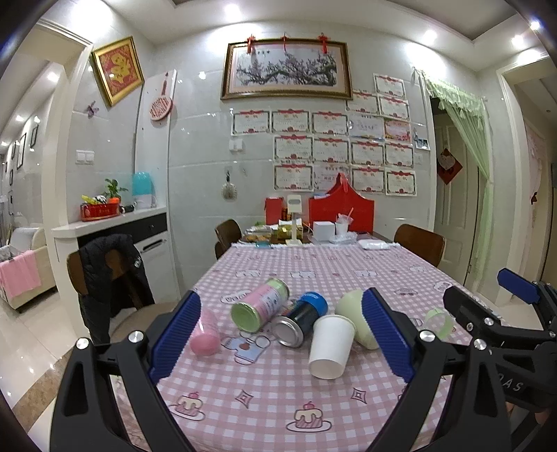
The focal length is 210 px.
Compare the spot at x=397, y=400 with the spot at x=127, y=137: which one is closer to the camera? the spot at x=397, y=400
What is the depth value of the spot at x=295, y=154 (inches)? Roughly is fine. 56 in
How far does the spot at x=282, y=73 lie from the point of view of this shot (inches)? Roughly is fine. 51 in
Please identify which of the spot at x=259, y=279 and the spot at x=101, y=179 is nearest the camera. the spot at x=259, y=279
